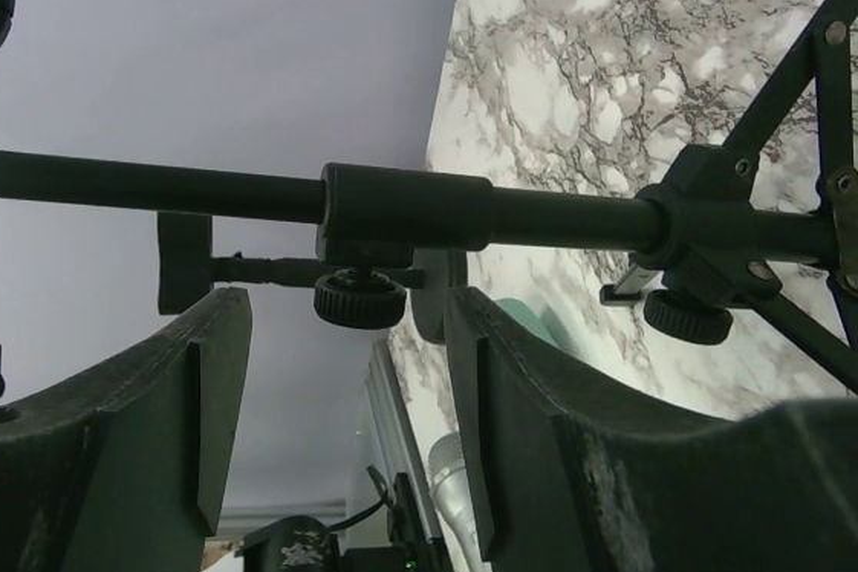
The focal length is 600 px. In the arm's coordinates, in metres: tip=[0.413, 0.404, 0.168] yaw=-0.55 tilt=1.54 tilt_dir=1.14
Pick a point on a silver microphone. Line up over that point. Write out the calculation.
Silver microphone: pixel (448, 487)
Where the gripper would land: (348, 298)
Error right in the picture ≈ -0.239 m, after correcting for the viewing angle (in raw pixels, the point is right of the landing spot)
Error up in the picture ≈ -0.004 m
Picture right, in the arm's axes = (cos(yaw), sin(yaw)) = (cos(-0.55), sin(-0.55)) = (0.853, -0.523)
Picture up, in the arm's axes = (-sin(yaw), cos(yaw)) = (0.523, 0.853)
Move = error right · picture right + error up · picture up = -0.239 · (0.853, -0.523) + (-0.004) · (0.523, 0.853) = (-0.206, 0.122) m
Goal = tip + move = (0.413, 0.404) + (-0.206, 0.122) = (0.207, 0.526) m
Length of the move = √((-0.206)² + 0.122²) = 0.239 m
Lined up before moving (within 0.02 m)? 0.239 ≥ 0.02, so no
